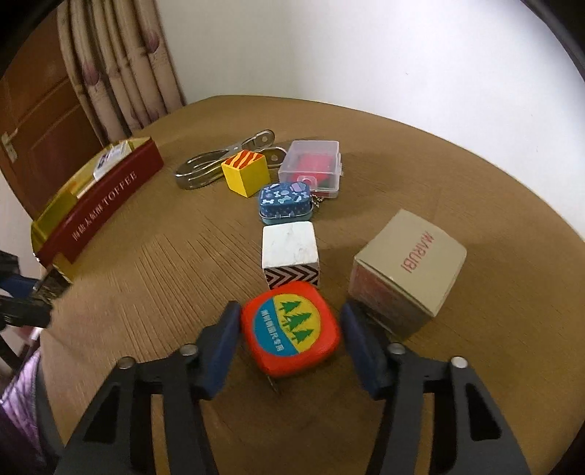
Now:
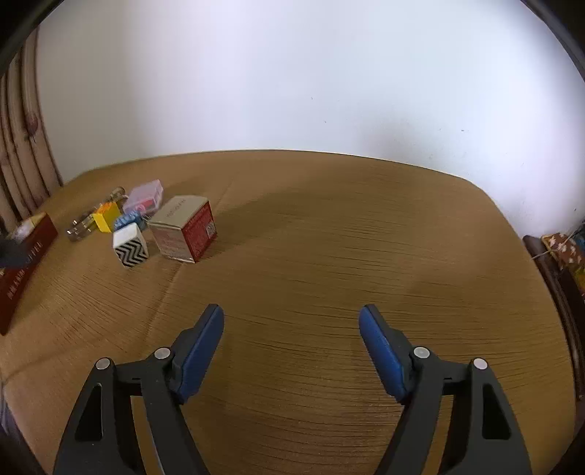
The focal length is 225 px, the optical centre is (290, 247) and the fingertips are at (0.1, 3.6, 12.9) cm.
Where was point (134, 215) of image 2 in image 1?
[299, 193]
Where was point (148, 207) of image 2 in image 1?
[321, 184]
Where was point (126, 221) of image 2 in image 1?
[284, 199]
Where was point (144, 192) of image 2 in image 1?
[316, 158]
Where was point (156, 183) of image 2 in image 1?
[335, 149]
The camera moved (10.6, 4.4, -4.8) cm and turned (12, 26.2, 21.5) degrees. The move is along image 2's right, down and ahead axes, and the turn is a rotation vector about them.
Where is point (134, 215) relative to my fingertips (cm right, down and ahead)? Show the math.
Match in image 1: (299, 193)
Lens distortion: too large to triangulate
Estimated depth ~ 20.7 cm
Right of the camera ~ -17.6 cm
Down from the camera ~ -3.6 cm
Offset = (right, down, depth) - fingertips = (-17.6, -3.6, 20.7) - (0.1, 3.6, 12.9) = (-17.7, -7.2, 7.8) cm
Between the fingers? no
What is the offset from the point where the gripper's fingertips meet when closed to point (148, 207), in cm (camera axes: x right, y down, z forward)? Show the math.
Match in image 1: (321, 184)
Lens distortion: too large to triangulate
Estimated depth ~ 23.1 cm
Right of the camera ~ -17.3 cm
Down from the camera ~ -4.9 cm
Offset = (right, down, depth) - fingertips = (-17.3, -4.9, 23.1) - (0.1, 3.6, 12.9) = (-17.4, -8.5, 10.2) cm
Between the fingers? no
